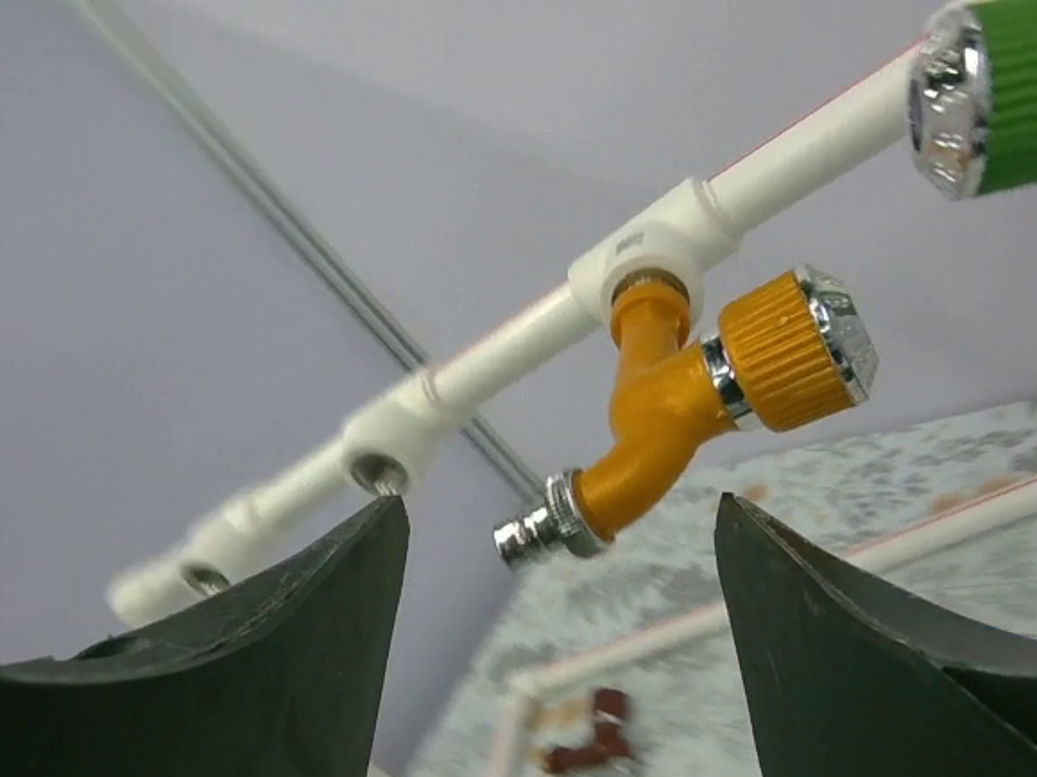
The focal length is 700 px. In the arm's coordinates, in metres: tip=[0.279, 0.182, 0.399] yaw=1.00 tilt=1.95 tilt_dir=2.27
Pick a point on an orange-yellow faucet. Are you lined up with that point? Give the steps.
Orange-yellow faucet: at (785, 362)
Going straight down, the gripper lands: below the picture
Error right in the picture ≈ 0.057 m
Error up in the picture ≈ 0.026 m
Picture right, in the arm's axes = (cos(yaw), sin(yaw)) = (cos(1.00), sin(1.00)) = (0.540, 0.841)
Picture up, in the arm's axes = (-sin(yaw), cos(yaw)) = (-0.841, 0.540)
Move = error right · picture right + error up · picture up = 0.057 · (0.540, 0.841) + 0.026 · (-0.841, 0.540) = (0.009, 0.062) m
New position = tip + move = (0.279, 0.182) + (0.009, 0.062) = (0.288, 0.244) m
Distance to move = √(0.009² + 0.062²) = 0.063 m
Lined up (within 0.02 m)? 0.063 ≥ 0.02, so no
